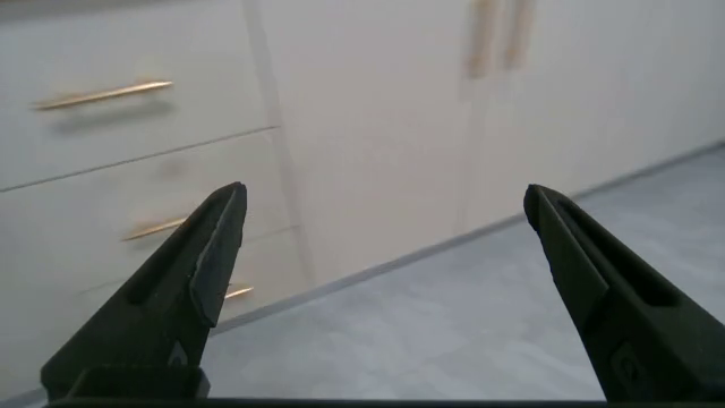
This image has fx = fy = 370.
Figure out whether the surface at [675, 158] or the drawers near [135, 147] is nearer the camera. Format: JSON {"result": "drawers near [135, 147]"}
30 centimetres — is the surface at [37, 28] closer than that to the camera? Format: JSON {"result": false}
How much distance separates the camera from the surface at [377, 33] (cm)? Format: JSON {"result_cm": 57.8}
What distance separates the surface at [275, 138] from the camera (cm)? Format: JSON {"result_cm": 61.8}
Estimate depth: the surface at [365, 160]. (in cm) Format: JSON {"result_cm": 73.2}
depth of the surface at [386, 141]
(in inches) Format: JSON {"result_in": 28.6}
